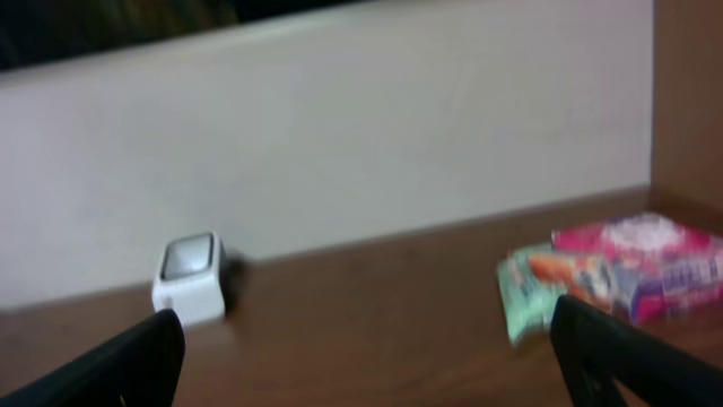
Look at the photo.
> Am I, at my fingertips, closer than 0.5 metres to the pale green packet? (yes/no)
Yes.
